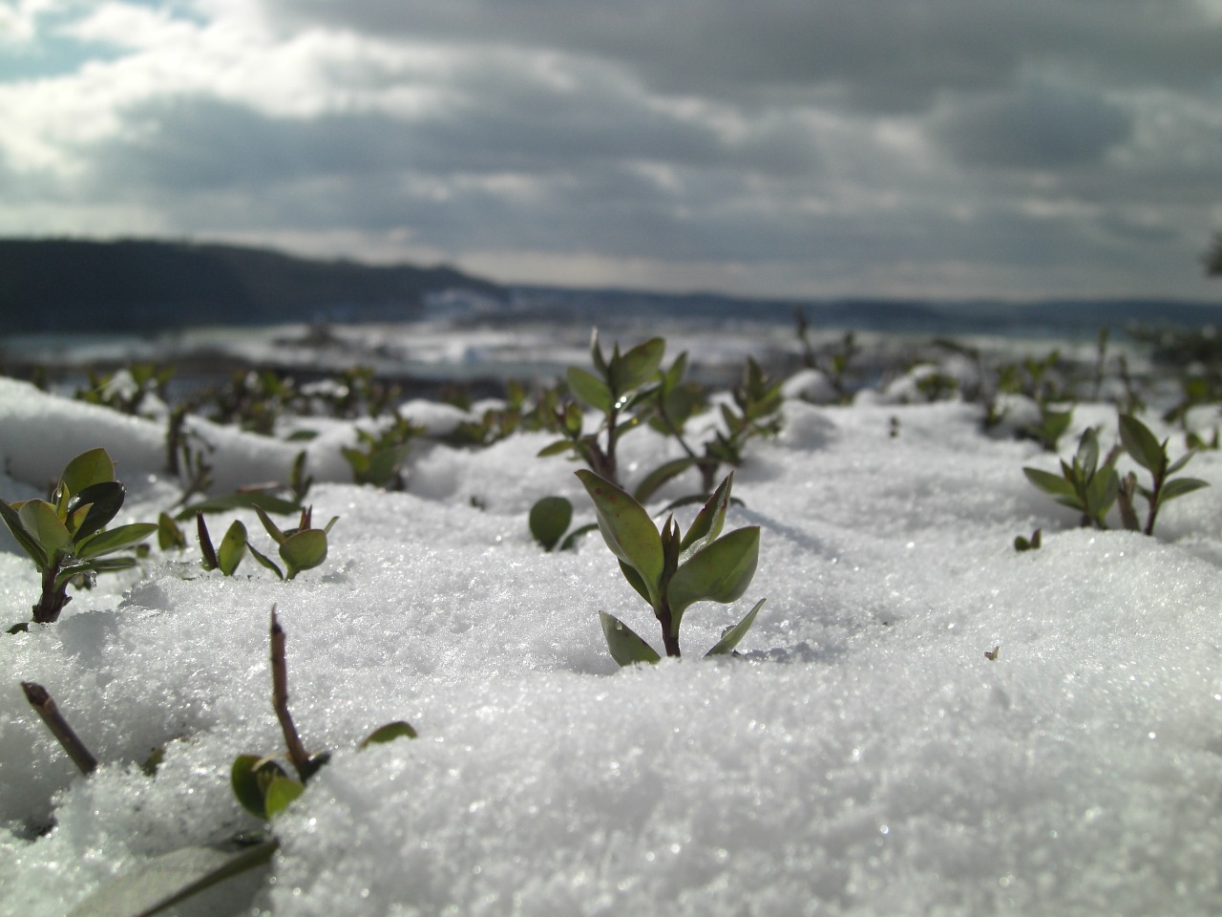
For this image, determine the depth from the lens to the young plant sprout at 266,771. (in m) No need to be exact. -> 0.19 m
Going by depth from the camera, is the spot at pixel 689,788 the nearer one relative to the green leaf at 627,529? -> yes
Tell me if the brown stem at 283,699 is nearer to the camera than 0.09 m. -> no
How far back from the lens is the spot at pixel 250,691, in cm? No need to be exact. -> 22 cm
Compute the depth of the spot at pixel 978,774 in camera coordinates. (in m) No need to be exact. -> 0.18 m
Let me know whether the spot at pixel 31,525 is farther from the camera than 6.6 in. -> yes
